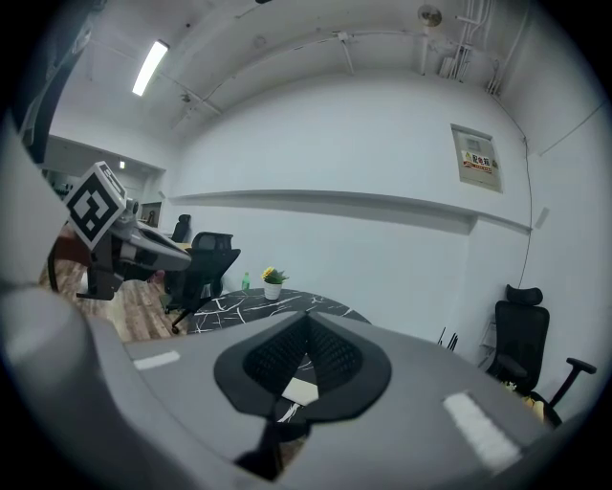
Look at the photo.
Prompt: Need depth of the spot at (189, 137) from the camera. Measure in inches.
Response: About 90.8 inches.

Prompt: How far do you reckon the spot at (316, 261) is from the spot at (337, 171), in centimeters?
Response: About 74.2 centimeters, straight-line.

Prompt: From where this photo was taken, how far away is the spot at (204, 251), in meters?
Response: The spot at (204, 251) sits about 0.913 meters away.

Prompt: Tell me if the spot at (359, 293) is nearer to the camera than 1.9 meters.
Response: yes

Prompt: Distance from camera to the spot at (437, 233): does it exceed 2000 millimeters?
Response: no

